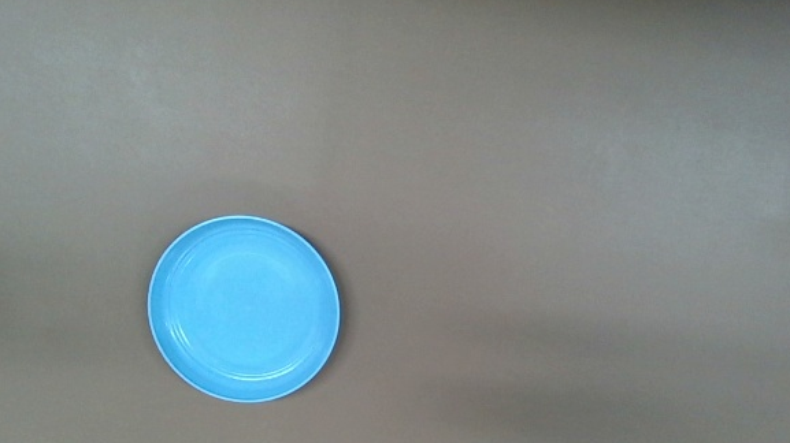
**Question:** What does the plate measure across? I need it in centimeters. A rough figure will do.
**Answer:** 20

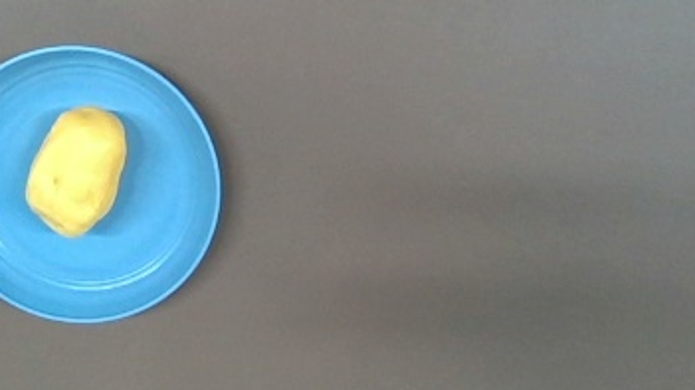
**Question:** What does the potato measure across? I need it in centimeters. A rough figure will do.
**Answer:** 6

